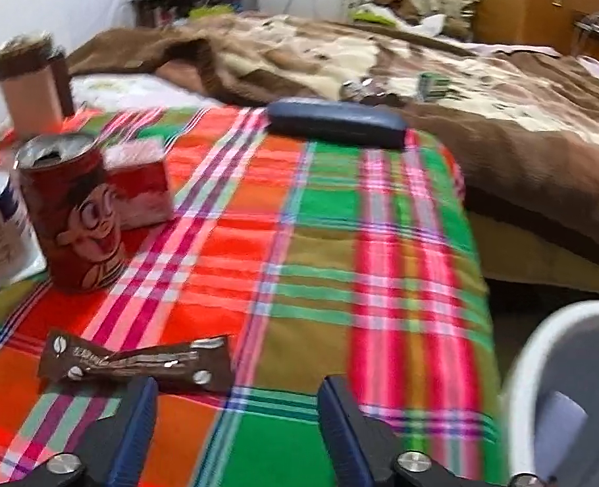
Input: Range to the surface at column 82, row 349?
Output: 6.5 in.
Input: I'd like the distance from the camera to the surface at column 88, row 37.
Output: 67.2 in.
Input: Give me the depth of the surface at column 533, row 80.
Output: 47.3 in.
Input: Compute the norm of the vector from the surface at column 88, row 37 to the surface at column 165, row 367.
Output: 85.1 in.
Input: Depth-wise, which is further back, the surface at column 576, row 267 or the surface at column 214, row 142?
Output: The surface at column 576, row 267.
